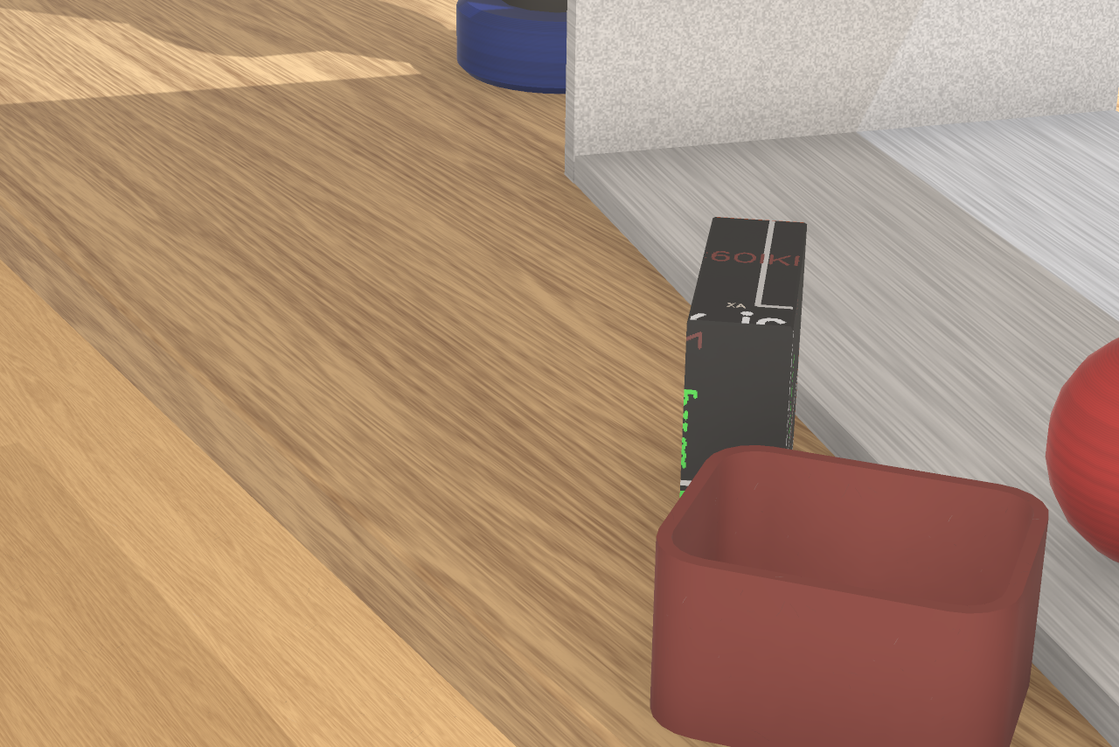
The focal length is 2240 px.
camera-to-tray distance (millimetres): 534
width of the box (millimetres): 31
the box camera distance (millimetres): 611
